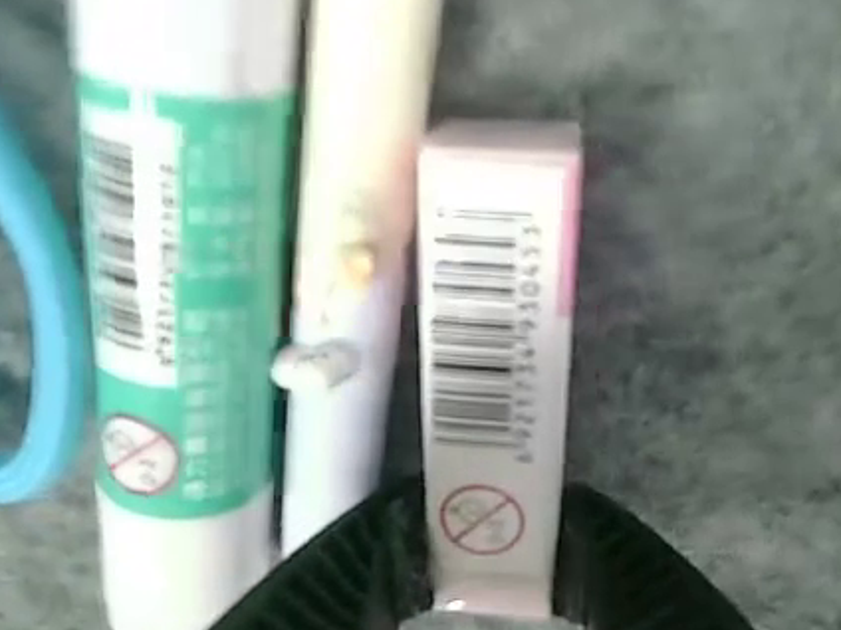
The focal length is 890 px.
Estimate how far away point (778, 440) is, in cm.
11.6
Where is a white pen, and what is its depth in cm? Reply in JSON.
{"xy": [358, 191], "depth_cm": 9.2}
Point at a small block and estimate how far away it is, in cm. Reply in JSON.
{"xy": [500, 329], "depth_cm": 9.3}
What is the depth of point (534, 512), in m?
0.107
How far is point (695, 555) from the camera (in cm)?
12.5
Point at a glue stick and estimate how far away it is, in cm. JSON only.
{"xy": [181, 272], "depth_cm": 9.0}
